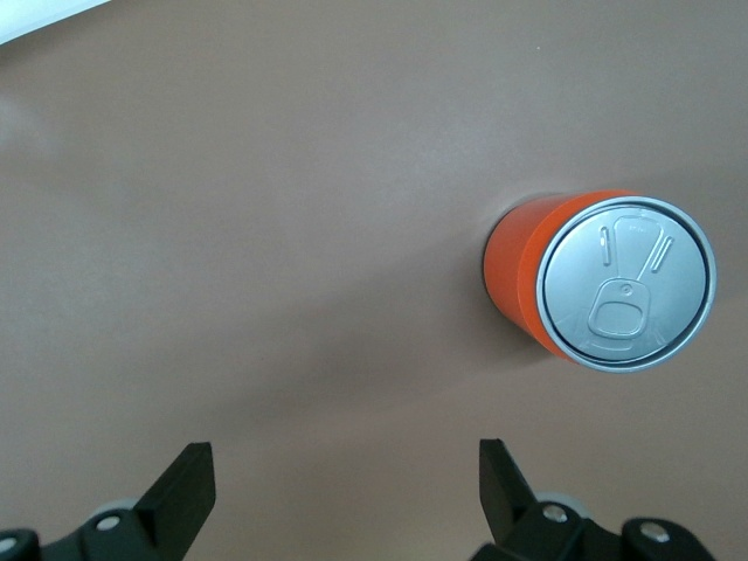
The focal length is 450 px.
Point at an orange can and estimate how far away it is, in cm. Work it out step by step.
Pixel: (603, 274)
Opposite edges: (573, 360), (624, 190)
Apparent size = √((624 - 573)² + (360 - 190)²) = 177 px
True size ≈ 16.3 cm
Distance = focal length × true size / apparent size = 450 × 16.3 / 177 = 41.4 cm
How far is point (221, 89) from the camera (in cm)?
59.9
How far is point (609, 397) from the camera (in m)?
0.639
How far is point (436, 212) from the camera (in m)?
0.612
